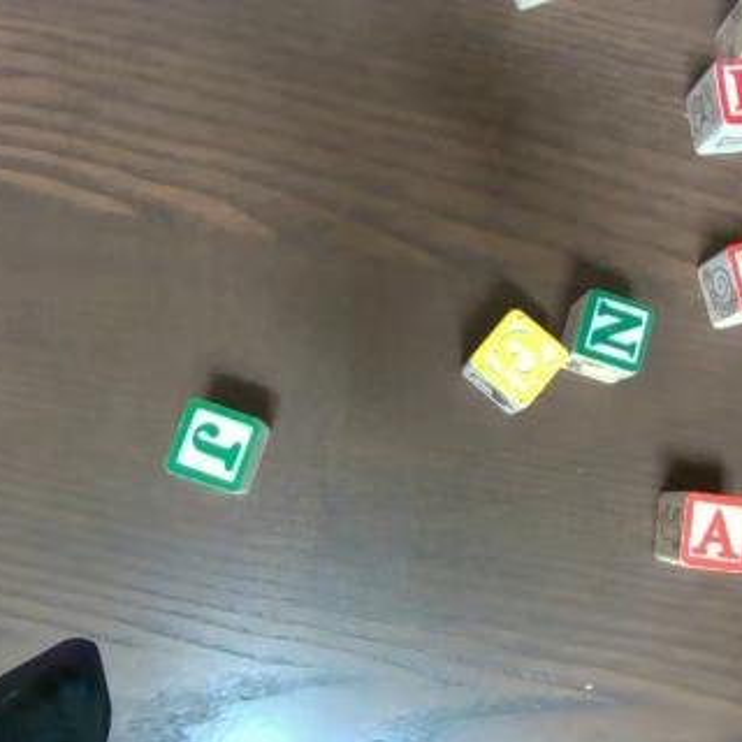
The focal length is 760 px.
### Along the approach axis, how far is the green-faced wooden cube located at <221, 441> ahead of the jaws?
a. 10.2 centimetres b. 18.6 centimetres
b.

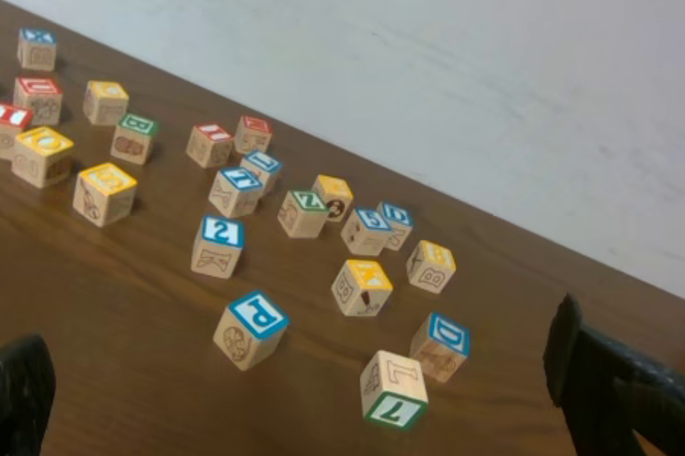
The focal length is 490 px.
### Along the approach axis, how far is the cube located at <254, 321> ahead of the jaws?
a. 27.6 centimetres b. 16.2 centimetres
b.

